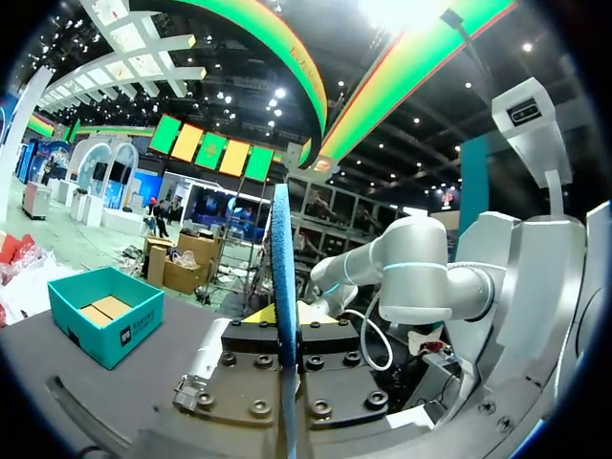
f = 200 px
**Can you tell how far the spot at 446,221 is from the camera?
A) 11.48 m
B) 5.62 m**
B

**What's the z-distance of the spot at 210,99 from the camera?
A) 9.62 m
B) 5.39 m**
B

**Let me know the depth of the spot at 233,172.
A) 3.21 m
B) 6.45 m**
B

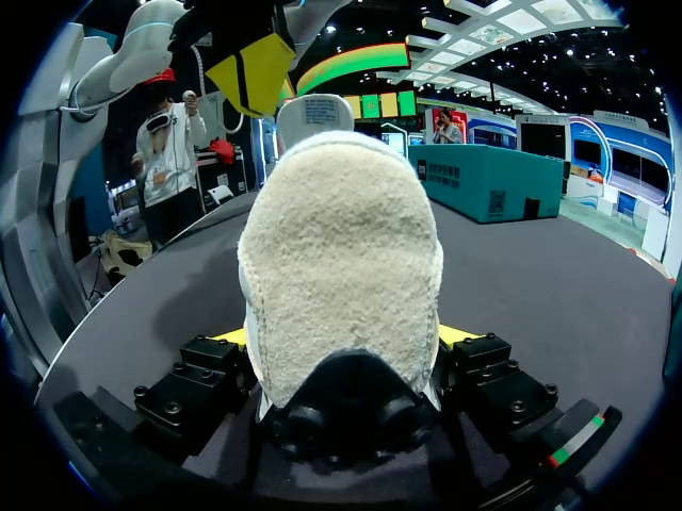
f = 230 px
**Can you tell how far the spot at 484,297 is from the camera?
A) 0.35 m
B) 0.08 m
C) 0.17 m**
C

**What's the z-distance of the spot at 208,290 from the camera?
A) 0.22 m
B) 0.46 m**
A

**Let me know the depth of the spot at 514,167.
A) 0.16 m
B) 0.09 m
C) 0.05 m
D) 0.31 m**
D

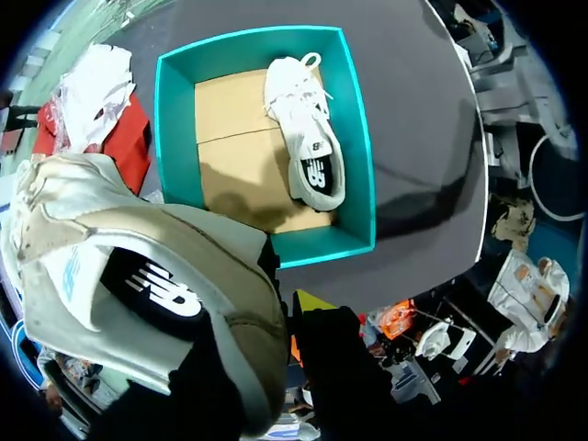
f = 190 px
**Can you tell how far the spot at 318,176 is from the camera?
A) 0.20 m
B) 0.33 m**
B

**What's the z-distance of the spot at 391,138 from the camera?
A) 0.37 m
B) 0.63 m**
A

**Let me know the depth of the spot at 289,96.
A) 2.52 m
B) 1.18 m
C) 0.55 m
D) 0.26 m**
D

